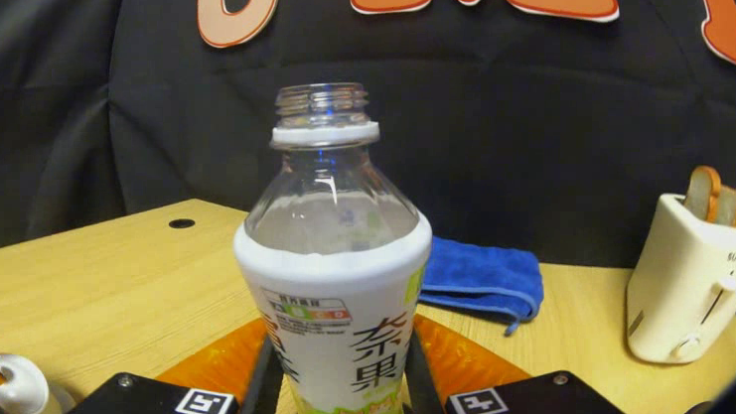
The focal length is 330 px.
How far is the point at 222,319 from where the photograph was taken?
0.311 meters

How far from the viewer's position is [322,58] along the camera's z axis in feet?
1.421

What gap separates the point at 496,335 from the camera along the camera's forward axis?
311 millimetres

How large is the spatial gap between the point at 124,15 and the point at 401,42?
86.1 centimetres

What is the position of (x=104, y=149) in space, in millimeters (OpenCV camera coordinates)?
(-765, -172, 682)

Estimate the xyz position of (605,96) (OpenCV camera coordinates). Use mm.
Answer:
(321, -153, 312)

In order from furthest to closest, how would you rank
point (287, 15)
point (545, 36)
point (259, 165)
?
point (259, 165), point (287, 15), point (545, 36)

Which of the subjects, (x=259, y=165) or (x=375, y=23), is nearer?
(x=375, y=23)

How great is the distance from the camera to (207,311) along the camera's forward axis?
321 mm

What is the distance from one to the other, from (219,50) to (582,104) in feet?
2.071

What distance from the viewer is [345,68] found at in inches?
16.85

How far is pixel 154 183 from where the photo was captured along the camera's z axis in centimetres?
73.0

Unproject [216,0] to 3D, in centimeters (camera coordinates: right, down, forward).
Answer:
(-29.6, -46.3, 45.2)

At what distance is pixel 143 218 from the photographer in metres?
0.594

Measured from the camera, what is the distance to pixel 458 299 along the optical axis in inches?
13.48

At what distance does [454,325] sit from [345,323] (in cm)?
29.6

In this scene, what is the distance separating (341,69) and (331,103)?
1.313ft

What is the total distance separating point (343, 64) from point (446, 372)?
45.4cm

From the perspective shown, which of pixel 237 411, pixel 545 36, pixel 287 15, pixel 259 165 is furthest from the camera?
pixel 259 165

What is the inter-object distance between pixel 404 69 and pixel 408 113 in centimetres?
7.1

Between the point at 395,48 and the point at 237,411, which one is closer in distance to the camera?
the point at 237,411

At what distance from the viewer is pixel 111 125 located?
70.1cm
